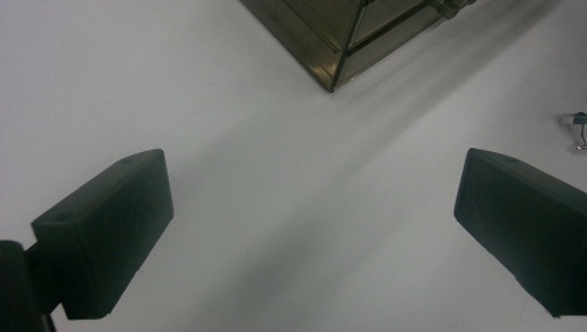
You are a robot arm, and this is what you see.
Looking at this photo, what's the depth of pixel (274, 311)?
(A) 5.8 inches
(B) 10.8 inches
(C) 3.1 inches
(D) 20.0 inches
A

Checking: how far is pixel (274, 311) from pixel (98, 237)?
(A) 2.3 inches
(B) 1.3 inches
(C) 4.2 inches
C

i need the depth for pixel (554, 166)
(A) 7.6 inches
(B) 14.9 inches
A

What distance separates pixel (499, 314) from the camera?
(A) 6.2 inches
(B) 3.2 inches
A

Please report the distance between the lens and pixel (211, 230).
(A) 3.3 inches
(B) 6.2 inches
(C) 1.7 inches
B

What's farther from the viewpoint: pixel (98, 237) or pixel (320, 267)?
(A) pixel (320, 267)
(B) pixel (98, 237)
A

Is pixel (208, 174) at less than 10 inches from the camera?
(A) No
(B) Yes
B

